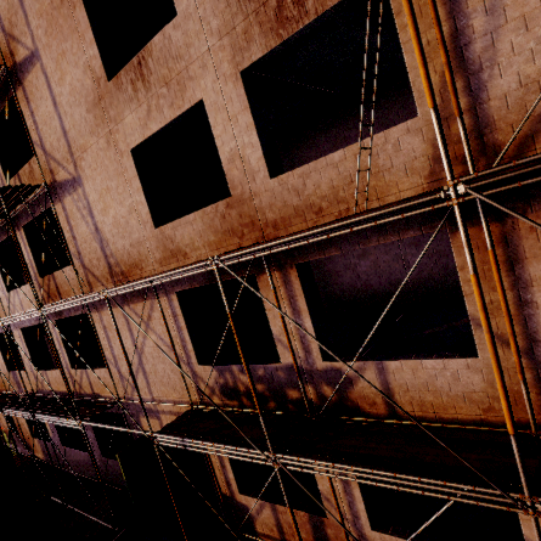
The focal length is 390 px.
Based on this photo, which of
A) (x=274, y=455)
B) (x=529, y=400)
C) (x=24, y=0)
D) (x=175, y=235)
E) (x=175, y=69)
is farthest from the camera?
(x=24, y=0)

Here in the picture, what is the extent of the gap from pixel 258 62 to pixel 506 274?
581cm

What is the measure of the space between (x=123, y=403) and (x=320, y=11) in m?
13.1

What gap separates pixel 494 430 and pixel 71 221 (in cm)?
1285

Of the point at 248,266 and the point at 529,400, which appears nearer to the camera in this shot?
the point at 529,400

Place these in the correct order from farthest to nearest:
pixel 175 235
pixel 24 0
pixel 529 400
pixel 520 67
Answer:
pixel 24 0
pixel 175 235
pixel 529 400
pixel 520 67

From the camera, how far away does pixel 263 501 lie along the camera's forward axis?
10550 millimetres

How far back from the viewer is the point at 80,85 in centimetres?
1077

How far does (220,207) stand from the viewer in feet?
29.4

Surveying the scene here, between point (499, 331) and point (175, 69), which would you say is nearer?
point (499, 331)

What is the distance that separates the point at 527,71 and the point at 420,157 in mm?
1596

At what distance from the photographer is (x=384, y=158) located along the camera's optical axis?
6.77 m

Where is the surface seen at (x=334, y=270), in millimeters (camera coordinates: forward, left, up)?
(16733, -2621, -38)

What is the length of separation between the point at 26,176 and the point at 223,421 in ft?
37.9

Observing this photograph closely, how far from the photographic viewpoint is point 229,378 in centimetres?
1016

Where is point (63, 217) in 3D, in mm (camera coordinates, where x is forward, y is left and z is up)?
(12950, 7212, 1842)

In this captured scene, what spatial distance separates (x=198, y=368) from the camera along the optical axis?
35.3 feet

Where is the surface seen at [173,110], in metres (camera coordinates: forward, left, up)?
(9.08, 2.32, 3.74)

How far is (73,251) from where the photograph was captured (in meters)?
13.1

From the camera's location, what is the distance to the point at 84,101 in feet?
35.6

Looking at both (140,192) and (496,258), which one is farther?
(140,192)

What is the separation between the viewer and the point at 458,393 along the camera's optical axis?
275 inches

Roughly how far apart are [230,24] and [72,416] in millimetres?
12190
